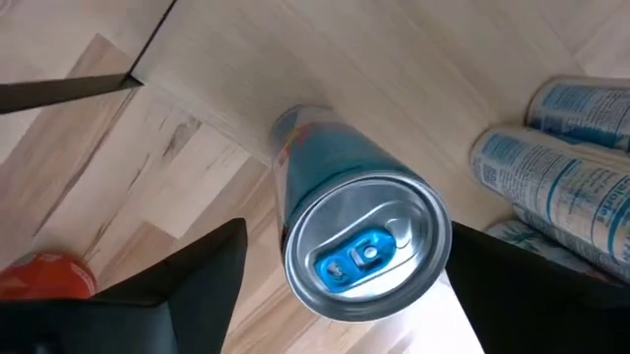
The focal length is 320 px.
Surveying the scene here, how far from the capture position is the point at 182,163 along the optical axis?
252 mm

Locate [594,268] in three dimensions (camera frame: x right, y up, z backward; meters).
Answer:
(0.176, -0.059, -0.204)

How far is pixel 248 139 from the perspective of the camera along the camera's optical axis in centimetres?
21.2

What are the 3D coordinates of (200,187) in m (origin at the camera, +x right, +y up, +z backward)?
(-0.099, -0.008, -0.261)

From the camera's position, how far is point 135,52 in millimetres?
220

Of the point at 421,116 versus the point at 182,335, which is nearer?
the point at 182,335

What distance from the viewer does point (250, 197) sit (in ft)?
0.894

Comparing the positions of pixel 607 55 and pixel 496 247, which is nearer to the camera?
pixel 496 247

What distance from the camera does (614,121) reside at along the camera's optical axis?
18.0 cm

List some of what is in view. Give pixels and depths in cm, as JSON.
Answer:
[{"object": "blue can", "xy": [363, 236], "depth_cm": 9.4}]

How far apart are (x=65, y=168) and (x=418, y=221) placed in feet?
0.865

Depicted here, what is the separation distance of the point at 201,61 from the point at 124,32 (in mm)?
73

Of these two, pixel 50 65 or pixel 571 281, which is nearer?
pixel 571 281

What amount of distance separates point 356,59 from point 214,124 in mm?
101

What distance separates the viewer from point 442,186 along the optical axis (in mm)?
252

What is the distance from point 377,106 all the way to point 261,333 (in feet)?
0.839

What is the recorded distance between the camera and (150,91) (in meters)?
0.230

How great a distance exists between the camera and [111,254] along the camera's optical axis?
267 mm
